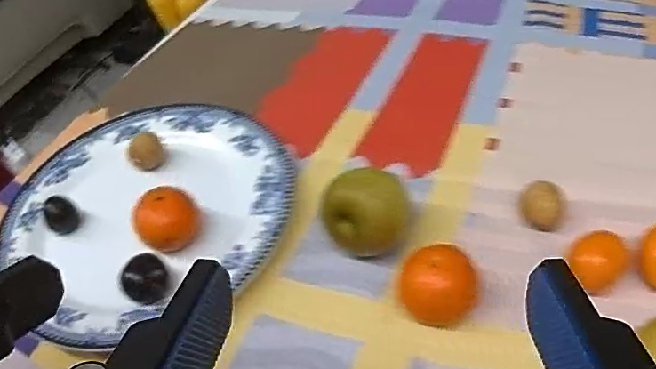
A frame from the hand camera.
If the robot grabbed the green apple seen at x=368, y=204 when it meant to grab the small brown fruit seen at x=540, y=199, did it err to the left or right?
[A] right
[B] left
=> B
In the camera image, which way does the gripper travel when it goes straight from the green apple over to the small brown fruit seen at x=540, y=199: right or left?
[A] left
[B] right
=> B
